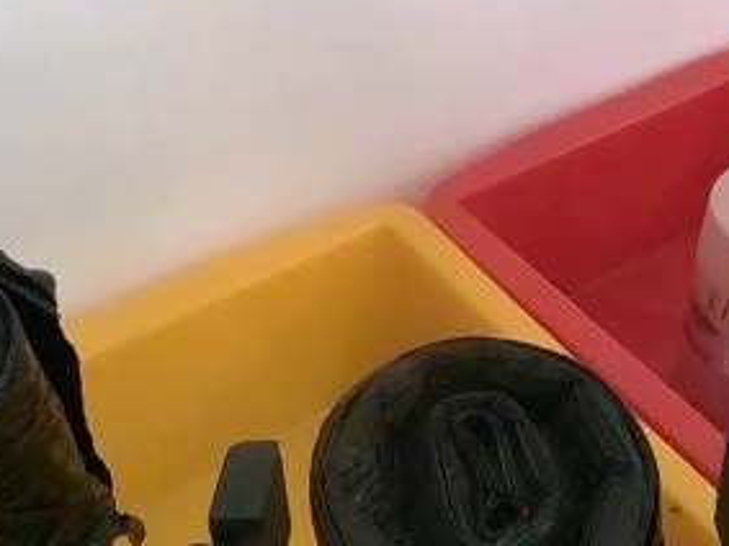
Let me know the depth of pixel column 624, row 251. (in centimeters) Roughly is fine. Tell me briefly.
Answer: Approximately 37 centimeters.
Work out how far pixel column 446, row 248 is from the garbage bag at column 482, row 539. (in centimeters) Roughly is fine. Tell me briefly.
Answer: Straight line: 17 centimeters.
The garbage bag at column 482, row 539 — depth in centimeters? Roughly is fine. Tell me briefly.
Answer: Close to 13 centimeters.
From where the camera is, is pixel column 598, row 91 the more distant one compared to pixel column 243, row 227?
Answer: yes
What distance separates pixel column 446, row 248 from the camera in centimeters? Roughly is fine. Tell me briefly.
Answer: The depth is 30 centimeters.
How far is pixel column 598, row 91 located from pixel column 691, row 215 in centimeters? Roughly is fine. Tell me briefly.
Answer: Just about 7 centimeters.
I'm wondering how far pixel column 243, row 227 is from pixel column 519, row 315. (in centimeters) Roughly is fine. Tell me briefly.
Answer: I'd say 8 centimeters.
